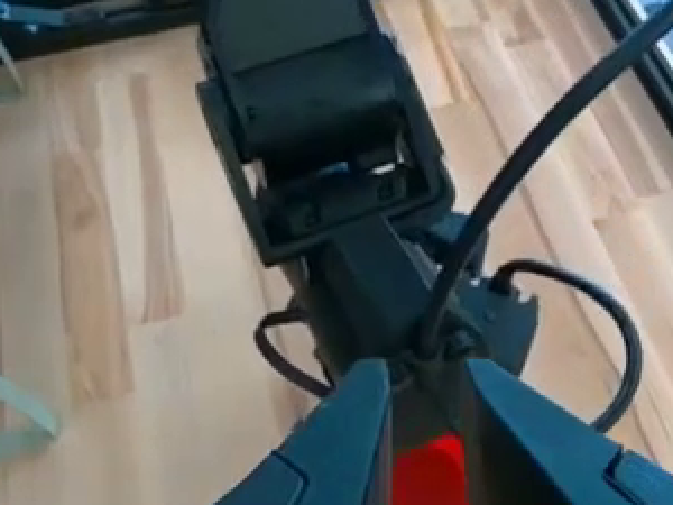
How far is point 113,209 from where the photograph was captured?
57.3 cm

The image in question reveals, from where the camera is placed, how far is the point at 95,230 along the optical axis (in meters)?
0.564

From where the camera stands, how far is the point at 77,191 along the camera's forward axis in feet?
1.913

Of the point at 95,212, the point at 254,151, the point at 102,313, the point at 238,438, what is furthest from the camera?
the point at 95,212

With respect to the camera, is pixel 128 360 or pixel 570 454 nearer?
pixel 570 454

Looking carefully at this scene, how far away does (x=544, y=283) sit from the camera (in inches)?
20.68

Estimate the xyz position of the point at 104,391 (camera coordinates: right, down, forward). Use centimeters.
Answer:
(-15.7, 9.4, 49.9)

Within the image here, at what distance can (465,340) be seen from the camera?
0.850 feet

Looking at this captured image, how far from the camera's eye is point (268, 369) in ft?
1.648

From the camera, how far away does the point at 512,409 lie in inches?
3.42

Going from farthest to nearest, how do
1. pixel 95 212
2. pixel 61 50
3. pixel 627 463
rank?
pixel 61 50 > pixel 95 212 > pixel 627 463

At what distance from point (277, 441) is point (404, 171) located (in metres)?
0.251

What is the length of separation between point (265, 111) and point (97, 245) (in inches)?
13.06

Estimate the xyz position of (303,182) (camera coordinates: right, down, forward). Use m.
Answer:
(-0.012, -0.027, 0.289)

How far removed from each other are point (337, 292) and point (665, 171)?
1.318 feet

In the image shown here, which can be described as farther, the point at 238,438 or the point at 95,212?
the point at 95,212

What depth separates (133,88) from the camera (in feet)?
2.079

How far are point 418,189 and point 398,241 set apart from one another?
25 millimetres

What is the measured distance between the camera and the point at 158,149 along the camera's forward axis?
1.970 feet

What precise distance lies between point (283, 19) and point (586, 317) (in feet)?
1.102

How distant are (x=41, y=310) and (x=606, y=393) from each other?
0.400m

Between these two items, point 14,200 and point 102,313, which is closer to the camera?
point 102,313

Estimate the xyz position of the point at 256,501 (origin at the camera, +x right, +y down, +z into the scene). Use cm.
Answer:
(-0.7, 2.2, 6.5)
